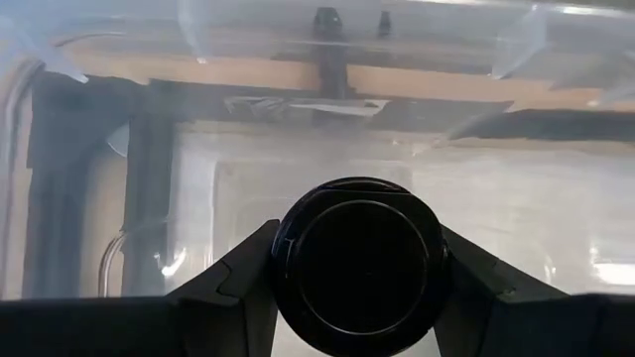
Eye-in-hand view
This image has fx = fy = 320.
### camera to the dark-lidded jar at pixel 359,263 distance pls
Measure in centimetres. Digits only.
8.0

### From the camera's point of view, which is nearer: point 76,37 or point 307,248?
point 307,248

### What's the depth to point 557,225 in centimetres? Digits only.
23.9

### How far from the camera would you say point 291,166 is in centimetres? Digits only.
22.8

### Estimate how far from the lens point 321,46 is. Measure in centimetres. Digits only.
23.6

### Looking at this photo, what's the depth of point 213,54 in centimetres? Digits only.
22.9

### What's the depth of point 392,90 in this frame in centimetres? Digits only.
22.7

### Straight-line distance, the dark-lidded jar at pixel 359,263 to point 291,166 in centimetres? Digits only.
15.4

